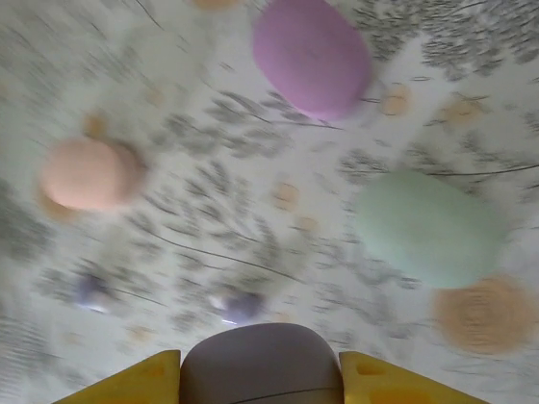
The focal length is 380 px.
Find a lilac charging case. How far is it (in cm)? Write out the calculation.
Pixel: (312, 55)
Edge pixels: (277, 90), (345, 22)
Span in the image = sqrt((345 - 277)^2 + (90 - 22)^2) = 96 px
Real span ≈ 4.0 cm
Depth = focal length * real span / span in the image = 380 * 4.0 / 96 = 15.8 cm
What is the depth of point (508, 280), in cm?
16.5
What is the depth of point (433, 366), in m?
0.179
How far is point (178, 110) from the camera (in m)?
0.217
